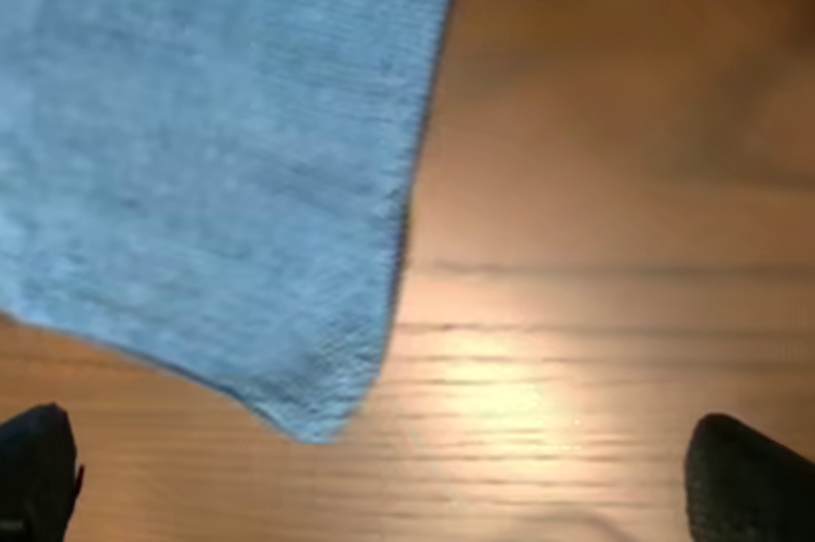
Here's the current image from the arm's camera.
<question>Quick one: lateral offset from the jaws to the blue cloth at 106,45 (millimeters)? Return JSON. Use signs: + is right.</question>
<answer>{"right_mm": -92}</answer>
<question>How far is the blue cloth at 106,45 in front of your fingers, counting only the gripper's forward direction (millimeters)? Return JSON.</question>
<answer>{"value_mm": 157}</answer>
<question>Wrist camera view: which way, up or down, to aim the gripper at the blue cloth at 106,45? Return JSON.</question>
<answer>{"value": "up"}</answer>
